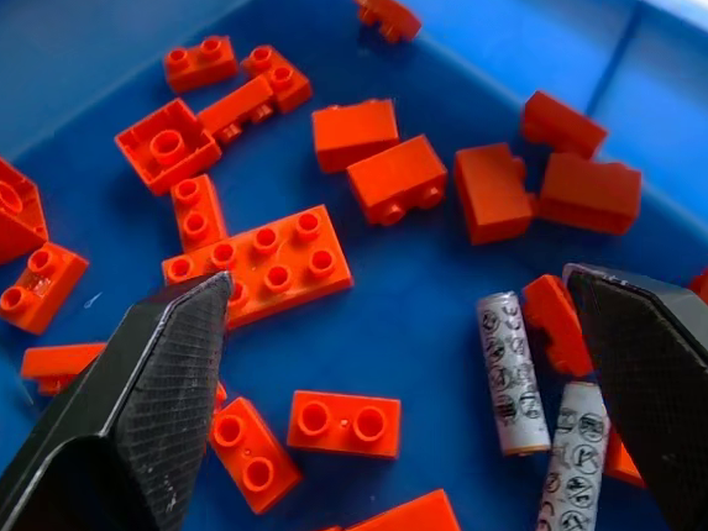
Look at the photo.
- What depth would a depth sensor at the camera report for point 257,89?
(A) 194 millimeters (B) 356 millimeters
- A
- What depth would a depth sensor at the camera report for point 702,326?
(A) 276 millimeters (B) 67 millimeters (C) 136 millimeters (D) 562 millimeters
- B
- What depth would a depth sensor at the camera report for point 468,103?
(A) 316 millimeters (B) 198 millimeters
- B
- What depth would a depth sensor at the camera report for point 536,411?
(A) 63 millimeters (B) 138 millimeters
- B
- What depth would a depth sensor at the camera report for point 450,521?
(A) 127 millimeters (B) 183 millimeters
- A
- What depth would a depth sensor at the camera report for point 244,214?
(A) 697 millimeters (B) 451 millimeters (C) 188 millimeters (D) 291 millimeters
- C
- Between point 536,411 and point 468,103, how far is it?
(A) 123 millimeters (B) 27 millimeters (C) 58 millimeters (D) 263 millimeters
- A
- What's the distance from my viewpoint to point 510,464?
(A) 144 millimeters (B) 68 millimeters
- A
